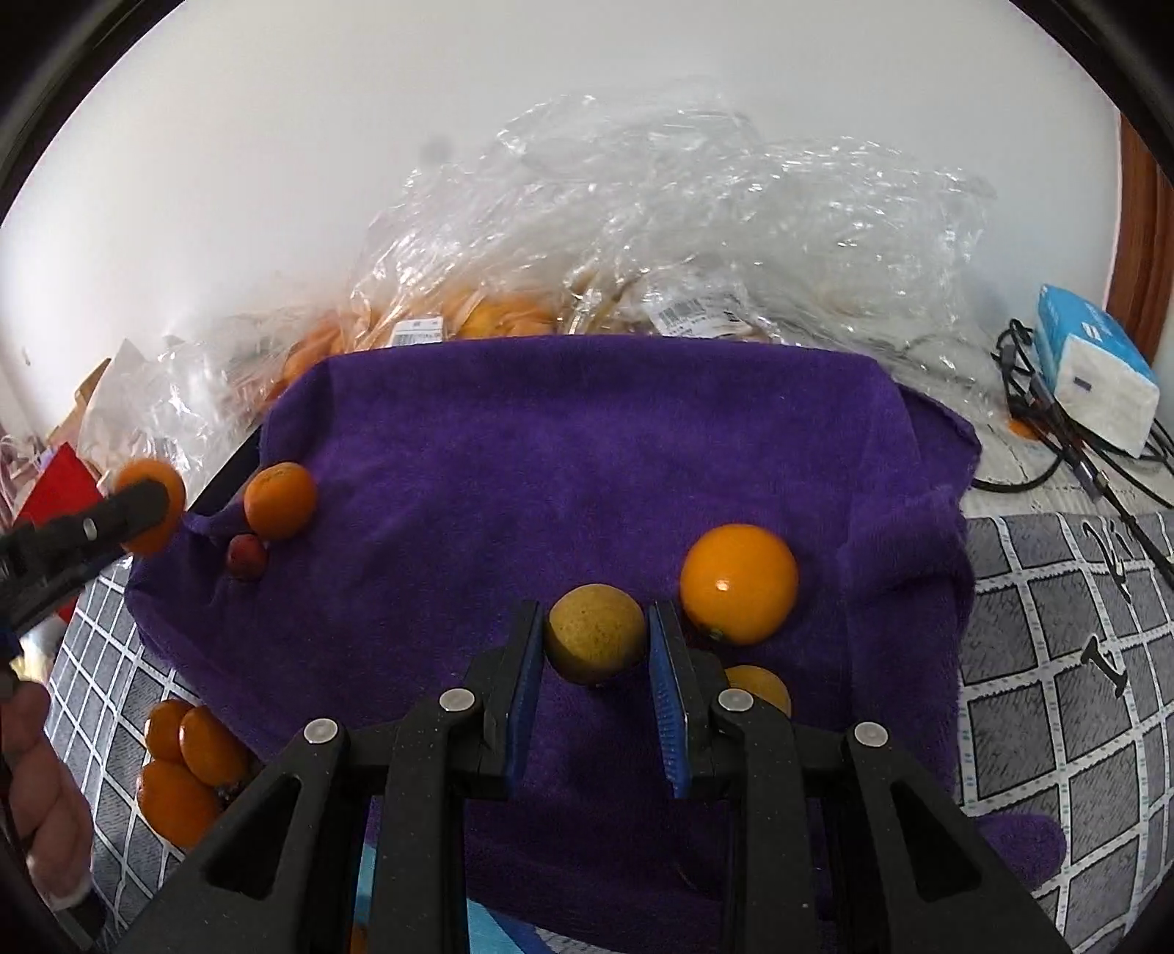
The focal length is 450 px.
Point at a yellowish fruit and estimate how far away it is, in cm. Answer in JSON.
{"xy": [596, 633], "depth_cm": 10.6}
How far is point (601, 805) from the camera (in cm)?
9.8
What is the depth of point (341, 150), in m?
0.258
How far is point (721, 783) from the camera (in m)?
0.064
